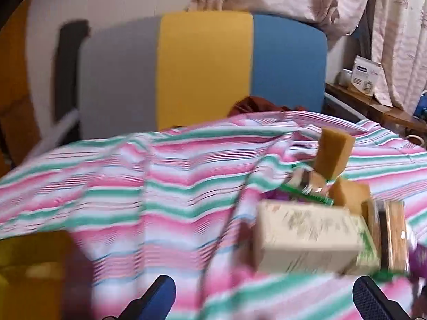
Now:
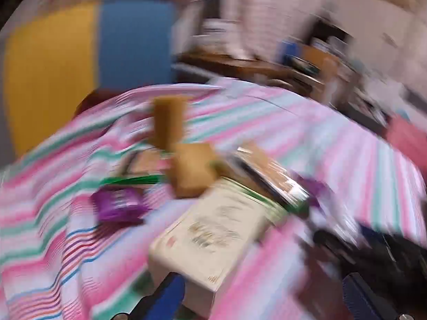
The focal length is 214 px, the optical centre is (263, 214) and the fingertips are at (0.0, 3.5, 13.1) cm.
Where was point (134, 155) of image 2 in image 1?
[306, 174]
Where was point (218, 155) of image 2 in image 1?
[370, 197]
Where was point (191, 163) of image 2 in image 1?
[349, 197]
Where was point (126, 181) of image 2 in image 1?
[304, 195]
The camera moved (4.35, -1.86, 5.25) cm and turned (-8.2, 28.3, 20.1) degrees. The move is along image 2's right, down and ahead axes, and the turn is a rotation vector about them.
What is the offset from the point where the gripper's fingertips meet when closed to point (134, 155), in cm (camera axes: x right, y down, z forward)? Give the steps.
Same point in image 1: (306, 174)
Lens distortion: too large to triangulate
Depth ≈ 20.7 cm
Right of the camera ≈ -14.9 cm
Down from the camera ≈ -6.8 cm
Offset = (right, down, depth) − fingertips = (-14.9, -6.8, 20.7) − (0.0, 3.5, 13.1) = (-14.9, -10.3, 7.6) cm
If I closed now, would that point be between the fingertips? no
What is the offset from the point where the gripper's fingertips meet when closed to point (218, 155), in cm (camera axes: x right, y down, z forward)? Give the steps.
Same point in image 1: (370, 197)
Lens distortion: too large to triangulate
Depth ≈ 25.8 cm
Right of the camera ≈ -5.7 cm
Down from the camera ≈ -7.4 cm
Offset = (right, down, depth) − fingertips = (-5.7, -7.4, 25.8) − (0.0, 3.5, 13.1) = (-5.7, -10.9, 12.7) cm
If I closed now, would that point be between the fingertips? no
